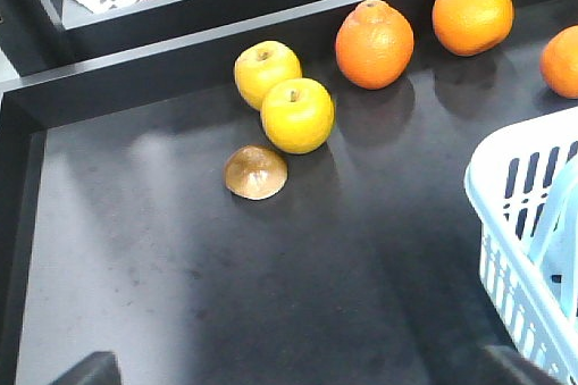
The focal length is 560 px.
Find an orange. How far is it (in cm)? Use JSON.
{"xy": [374, 42], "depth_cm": 63.6}
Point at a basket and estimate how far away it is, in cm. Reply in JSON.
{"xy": [522, 204], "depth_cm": 47.2}
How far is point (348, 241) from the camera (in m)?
0.57
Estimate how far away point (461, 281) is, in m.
0.52
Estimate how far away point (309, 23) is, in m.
0.70
